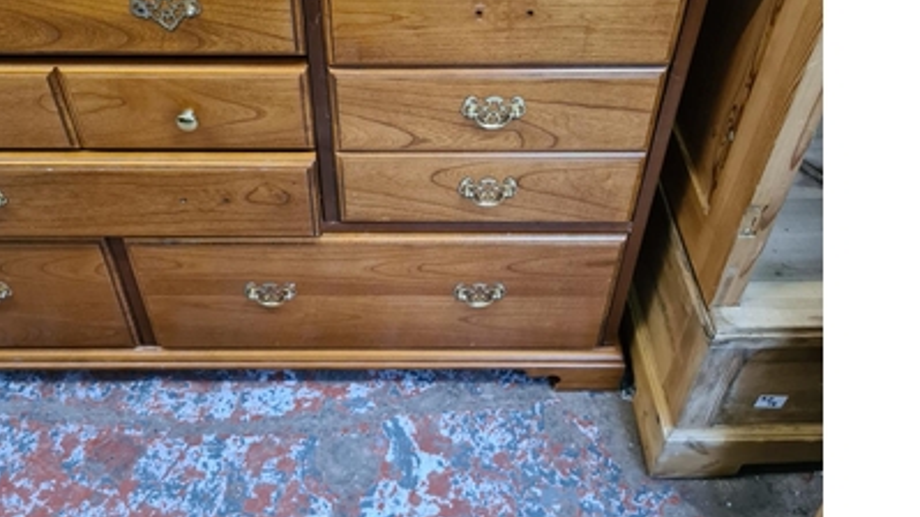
The camera is separated from the brass drawer handle near (164, 8) by 1.2 meters.
In real life, the drawer near (379, 291) is about 0.7 meters long.
The distance from the wooden sideboard near (319, 61) to the drawer near (379, 291) is 0.5 meters.
Between the drawer near (379, 291) and the wooden sideboard near (319, 61), the lens is nearest to the wooden sideboard.
